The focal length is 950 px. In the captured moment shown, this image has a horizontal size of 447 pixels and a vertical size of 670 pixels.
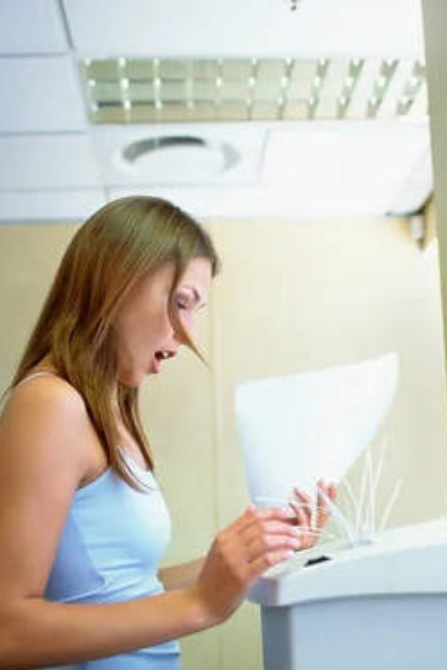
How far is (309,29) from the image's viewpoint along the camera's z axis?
2215mm

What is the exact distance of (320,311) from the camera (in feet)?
11.9

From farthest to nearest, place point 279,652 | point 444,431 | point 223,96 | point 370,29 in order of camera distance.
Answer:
1. point 444,431
2. point 223,96
3. point 370,29
4. point 279,652

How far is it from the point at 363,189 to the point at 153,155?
0.81 metres

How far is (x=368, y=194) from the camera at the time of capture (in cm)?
339

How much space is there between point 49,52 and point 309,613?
1.76m

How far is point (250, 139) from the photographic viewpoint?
2.82 meters

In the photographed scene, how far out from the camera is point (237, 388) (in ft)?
3.64

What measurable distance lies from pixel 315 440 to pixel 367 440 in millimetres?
88

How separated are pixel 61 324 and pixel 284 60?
1.55m

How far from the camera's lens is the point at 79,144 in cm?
284

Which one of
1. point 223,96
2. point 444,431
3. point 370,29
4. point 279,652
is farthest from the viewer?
point 444,431

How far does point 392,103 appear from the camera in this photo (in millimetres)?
2659

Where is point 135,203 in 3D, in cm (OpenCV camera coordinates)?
(-10, -14, 106)

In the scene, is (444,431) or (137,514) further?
(444,431)

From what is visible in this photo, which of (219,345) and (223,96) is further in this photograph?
(219,345)

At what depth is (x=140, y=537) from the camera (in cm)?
100

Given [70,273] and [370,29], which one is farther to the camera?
[370,29]

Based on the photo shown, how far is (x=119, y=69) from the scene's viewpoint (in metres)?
2.44

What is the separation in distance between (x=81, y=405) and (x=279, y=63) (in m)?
1.68

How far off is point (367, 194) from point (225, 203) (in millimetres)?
509

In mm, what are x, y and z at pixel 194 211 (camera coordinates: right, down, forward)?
(-105, -455, 3519)

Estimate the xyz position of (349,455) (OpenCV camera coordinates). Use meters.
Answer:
(0.14, 0.14, 1.10)
